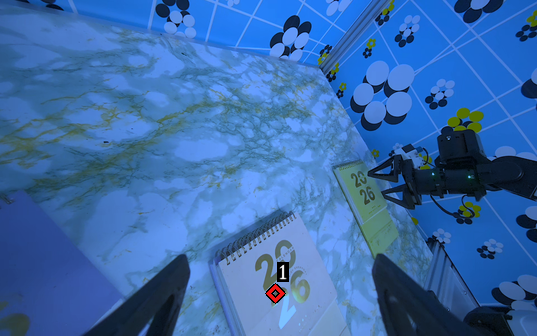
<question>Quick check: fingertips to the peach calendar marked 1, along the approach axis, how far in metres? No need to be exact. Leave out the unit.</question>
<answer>0.09</answer>
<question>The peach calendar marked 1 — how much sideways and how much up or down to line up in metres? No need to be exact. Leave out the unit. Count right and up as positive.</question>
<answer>[+0.00, -0.18]</answer>
